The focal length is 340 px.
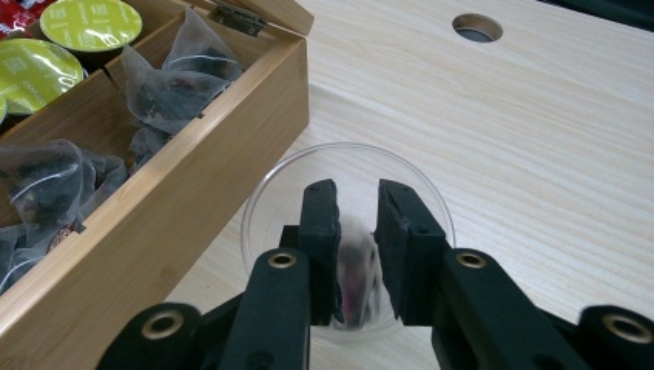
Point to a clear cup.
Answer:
[270, 201]

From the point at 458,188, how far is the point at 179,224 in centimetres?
17.9

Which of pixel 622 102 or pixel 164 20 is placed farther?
pixel 622 102

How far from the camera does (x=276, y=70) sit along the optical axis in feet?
0.606

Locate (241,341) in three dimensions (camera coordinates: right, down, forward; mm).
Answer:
(-13, 24, 50)

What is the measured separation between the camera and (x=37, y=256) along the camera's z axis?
0.159 metres

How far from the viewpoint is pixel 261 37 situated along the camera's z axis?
199 mm

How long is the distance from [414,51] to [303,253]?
0.291 meters

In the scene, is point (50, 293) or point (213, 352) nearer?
point (213, 352)

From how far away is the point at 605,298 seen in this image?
0.194m

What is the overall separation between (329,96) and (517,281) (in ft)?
0.623

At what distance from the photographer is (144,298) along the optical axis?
170 millimetres

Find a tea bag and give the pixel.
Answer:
(358, 281)

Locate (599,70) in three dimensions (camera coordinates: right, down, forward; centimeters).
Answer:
(25.0, -10.5, 30.4)

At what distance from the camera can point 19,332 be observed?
11.5cm

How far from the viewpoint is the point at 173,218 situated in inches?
6.40

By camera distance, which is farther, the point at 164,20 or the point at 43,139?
the point at 164,20

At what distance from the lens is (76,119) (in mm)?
177

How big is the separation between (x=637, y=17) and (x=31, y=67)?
3.305 feet
